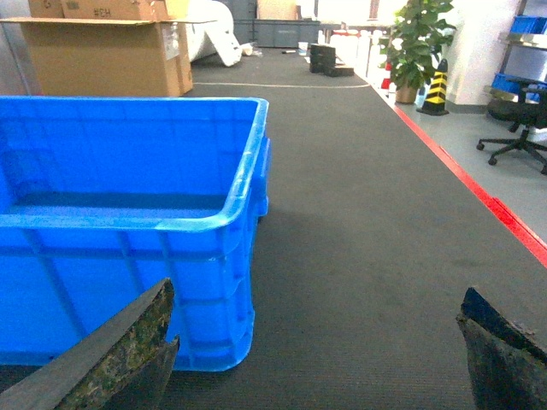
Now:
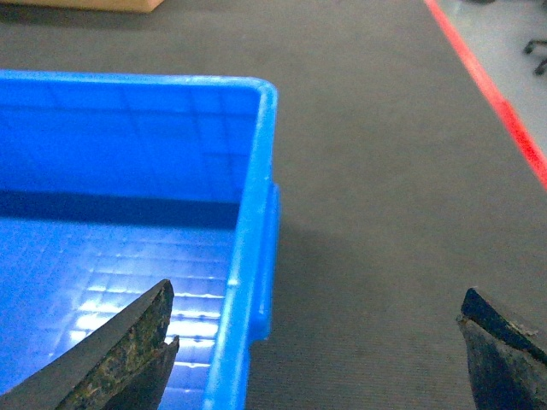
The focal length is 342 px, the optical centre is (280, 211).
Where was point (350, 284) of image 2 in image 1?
[325, 237]
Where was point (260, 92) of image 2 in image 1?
[257, 103]
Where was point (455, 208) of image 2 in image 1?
[403, 199]
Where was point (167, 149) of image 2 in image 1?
[194, 148]
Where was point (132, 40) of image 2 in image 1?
hidden
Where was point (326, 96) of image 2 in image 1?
[305, 145]
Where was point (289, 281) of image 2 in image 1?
[280, 236]
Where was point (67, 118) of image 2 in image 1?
[129, 127]
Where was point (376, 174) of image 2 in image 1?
[343, 183]
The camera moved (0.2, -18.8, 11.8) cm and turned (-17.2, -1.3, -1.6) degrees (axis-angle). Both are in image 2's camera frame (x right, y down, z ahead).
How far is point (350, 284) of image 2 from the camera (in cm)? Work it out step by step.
In image 1: (325, 237)
Lens distortion: small
Without the rotation = (325, 237) rotated by (17.2, 1.3, 1.6) degrees = (335, 134)
Shift in y = 134 - 284 = -150 px
Pixels from centre = 134 - 211 = -77 px
Depth = (focal length * move down - pixels from centre * move ahead) / shift = (342 * (-18.8) - (-77) * 11.8) / (-150) = (-6429.6 - (-908.6)) / (-150) = -5521 / (-150) = 36.8 cm
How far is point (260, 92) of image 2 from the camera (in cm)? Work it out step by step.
In image 1: (257, 103)
Lens distortion: small
Without the rotation = (257, 103) rotated by (17.2, 1.3, 1.6) degrees = (267, -26)
Shift in y = -26 - 92 = -118 px
Pixels from centre = -26 - 211 = -237 px
Depth = (focal length * move down - pixels from centre * move ahead) / shift = (342 * (-18.8) - (-237) * 11.8) / (-118) = (-6429.6 - (-2796.6)) / (-118) = -3633 / (-118) = 30.8 cm
